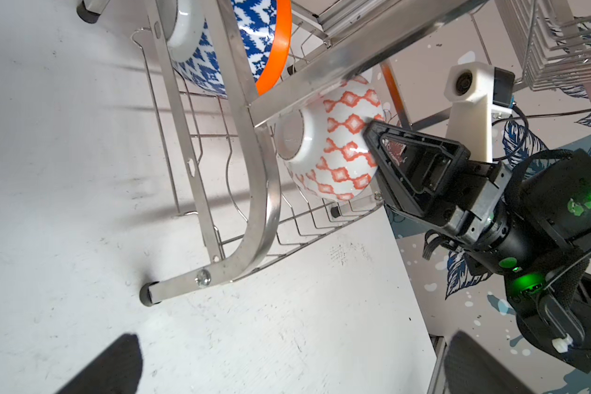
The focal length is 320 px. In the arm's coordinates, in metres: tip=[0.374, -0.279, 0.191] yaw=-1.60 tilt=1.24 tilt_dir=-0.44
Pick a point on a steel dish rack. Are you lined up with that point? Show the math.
Steel dish rack: pixel (262, 184)
Going straight down, the gripper lands at: (63, 371)
Gap right in the picture ≈ 0.015 m
Gap up in the picture ≈ 0.071 m
Picture right, in the arm's axes = (cos(yaw), sin(yaw)) = (cos(-1.60), sin(-1.60)) = (-0.029, -1.000)
Picture up, in the arm's axes = (-sin(yaw), cos(yaw)) = (1.000, -0.029)
Move = gap right × picture right + gap up × picture up = 0.015 × (-0.029, -1.000) + 0.071 × (1.000, -0.029) = (0.071, -0.017) m
Goal = tip + move = (0.374, -0.279) + (0.071, -0.017) = (0.445, -0.296) m
Distance to move = √(0.071² + (-0.017)²) = 0.073 m
Lined up (within 0.02 m)? 0.073 ≥ 0.02, so no
